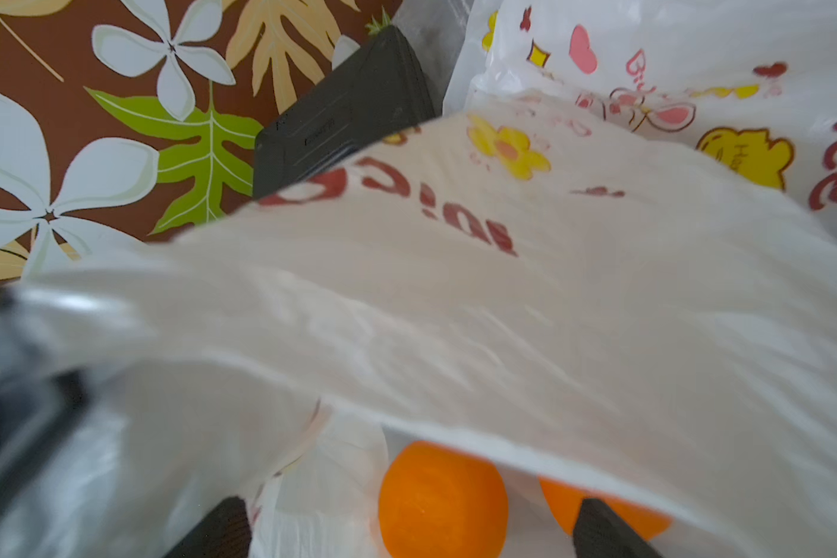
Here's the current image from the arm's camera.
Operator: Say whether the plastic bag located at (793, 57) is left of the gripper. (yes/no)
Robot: no
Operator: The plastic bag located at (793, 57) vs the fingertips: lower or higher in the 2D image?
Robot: higher
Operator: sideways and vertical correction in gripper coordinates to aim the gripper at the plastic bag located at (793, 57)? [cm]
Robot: right 20.7, up 9.8
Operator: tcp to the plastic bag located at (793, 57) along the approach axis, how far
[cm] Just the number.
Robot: 18.7
